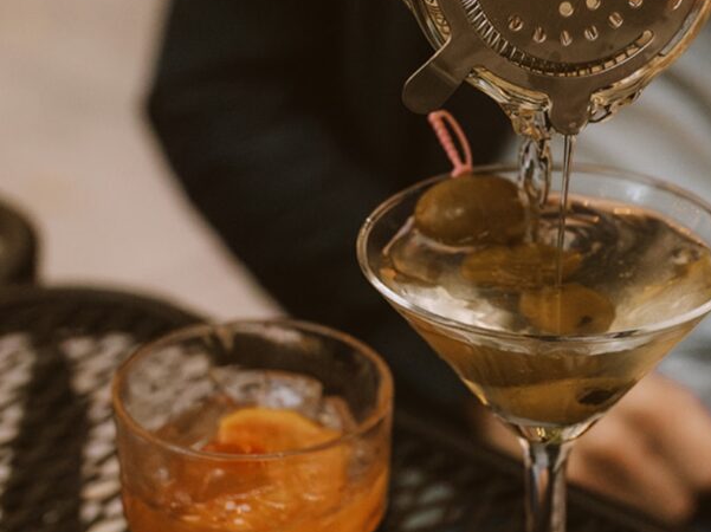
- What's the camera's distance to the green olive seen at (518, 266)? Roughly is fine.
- 61 centimetres from the camera.
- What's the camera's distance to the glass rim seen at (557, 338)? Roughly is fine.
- 57 centimetres from the camera.
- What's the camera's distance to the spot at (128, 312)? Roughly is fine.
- 76 centimetres from the camera.
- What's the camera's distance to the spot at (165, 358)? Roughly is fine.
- 66 centimetres from the camera.
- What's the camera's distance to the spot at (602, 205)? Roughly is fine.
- 64 centimetres from the camera.
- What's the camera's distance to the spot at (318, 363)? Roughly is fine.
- 66 centimetres from the camera.
